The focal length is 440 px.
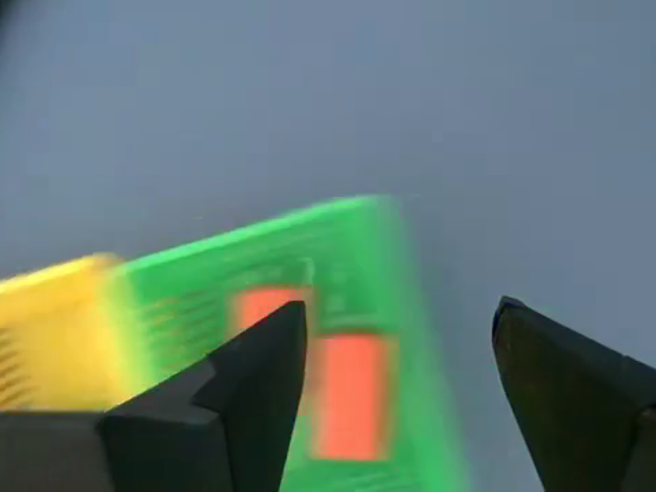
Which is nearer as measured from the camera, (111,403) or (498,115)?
(498,115)

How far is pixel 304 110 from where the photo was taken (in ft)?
0.763

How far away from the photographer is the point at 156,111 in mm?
246

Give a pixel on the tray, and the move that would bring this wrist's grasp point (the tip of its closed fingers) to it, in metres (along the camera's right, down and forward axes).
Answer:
[383, 260], offset (0.011, -0.013, 0.118)

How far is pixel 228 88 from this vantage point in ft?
0.783

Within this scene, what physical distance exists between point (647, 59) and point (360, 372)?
0.207 metres

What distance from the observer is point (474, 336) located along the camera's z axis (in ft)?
0.731

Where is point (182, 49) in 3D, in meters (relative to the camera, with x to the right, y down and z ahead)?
(-0.077, -0.105, 0.242)

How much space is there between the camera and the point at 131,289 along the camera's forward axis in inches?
7.92

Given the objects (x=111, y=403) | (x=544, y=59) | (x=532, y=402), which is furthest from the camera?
(x=111, y=403)

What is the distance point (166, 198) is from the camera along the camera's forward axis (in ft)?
0.808

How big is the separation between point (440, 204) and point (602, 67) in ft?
0.339

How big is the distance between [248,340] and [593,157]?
204 millimetres

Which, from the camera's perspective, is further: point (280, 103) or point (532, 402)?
point (280, 103)

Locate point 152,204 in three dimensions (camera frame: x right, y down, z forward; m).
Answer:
(-0.095, -0.023, 0.248)

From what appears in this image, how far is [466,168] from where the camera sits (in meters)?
0.221

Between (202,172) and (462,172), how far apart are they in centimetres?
13.7

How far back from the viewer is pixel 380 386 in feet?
0.686
